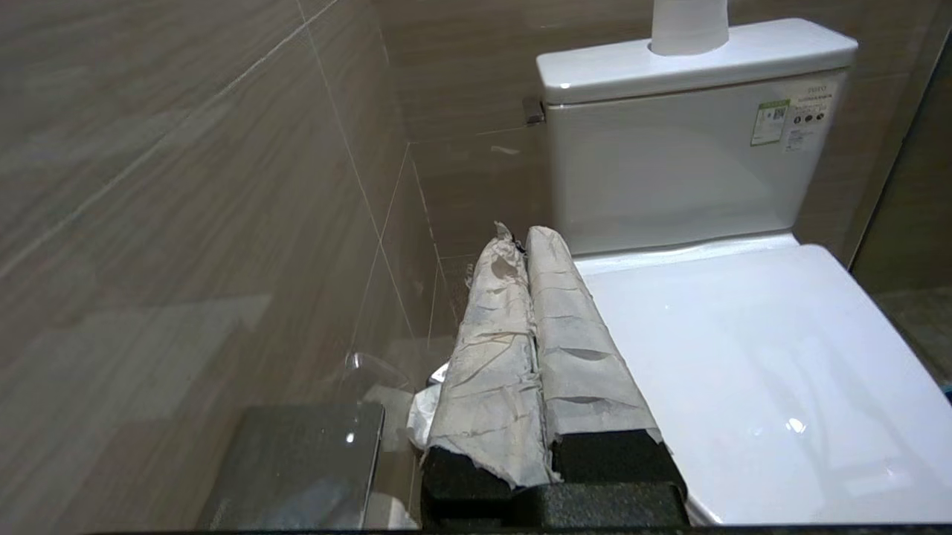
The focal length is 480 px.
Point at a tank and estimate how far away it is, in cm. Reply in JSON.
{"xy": [689, 132], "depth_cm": 70.3}
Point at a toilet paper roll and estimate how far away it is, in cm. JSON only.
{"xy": [689, 27], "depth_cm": 67.2}
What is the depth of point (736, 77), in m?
0.65
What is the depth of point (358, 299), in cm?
60.8
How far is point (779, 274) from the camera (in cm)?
71.4
